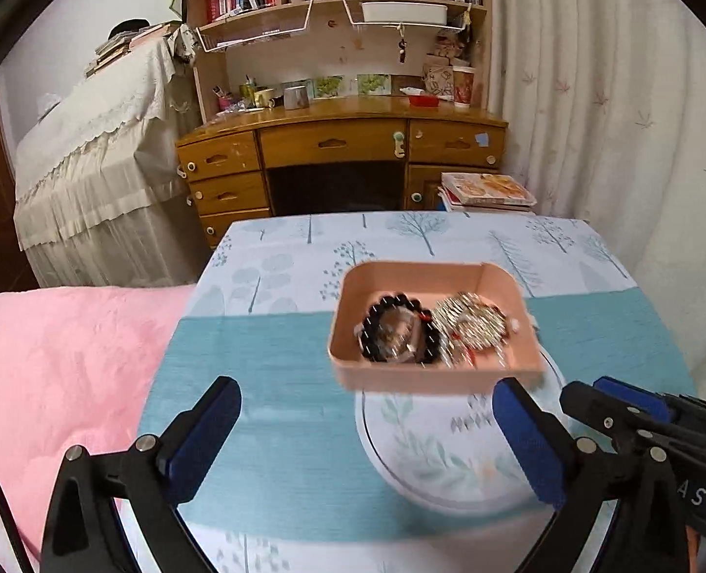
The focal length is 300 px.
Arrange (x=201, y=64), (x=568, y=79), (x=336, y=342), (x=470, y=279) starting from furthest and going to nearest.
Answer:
1. (x=201, y=64)
2. (x=568, y=79)
3. (x=470, y=279)
4. (x=336, y=342)

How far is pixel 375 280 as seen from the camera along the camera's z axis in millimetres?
329

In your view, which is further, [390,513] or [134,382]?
[134,382]

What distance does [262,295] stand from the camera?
1.162 ft

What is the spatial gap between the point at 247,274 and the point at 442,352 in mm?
266

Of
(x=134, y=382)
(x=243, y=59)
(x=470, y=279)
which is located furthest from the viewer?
(x=243, y=59)

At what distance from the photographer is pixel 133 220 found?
98.7cm

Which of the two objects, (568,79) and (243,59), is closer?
(568,79)

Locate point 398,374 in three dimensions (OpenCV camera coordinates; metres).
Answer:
(0.035, 0.068, 0.224)

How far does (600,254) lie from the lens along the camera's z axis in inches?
14.74

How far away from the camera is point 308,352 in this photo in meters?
0.29

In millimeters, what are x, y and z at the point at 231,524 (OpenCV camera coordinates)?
(-98, 186, 166)

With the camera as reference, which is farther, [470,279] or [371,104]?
[371,104]

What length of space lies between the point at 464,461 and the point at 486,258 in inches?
10.62

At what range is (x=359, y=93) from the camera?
4.040 feet

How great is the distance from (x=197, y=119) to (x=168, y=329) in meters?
1.07

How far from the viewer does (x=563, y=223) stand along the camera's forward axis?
444 millimetres

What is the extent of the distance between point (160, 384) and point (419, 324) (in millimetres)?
281

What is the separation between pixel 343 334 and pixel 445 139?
0.87 meters

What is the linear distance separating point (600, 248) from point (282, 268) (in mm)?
520

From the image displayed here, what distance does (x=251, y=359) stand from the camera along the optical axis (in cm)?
28.6

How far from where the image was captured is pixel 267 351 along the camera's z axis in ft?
0.96

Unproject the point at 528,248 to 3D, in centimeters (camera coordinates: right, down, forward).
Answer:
(26.1, -5.8, 39.2)
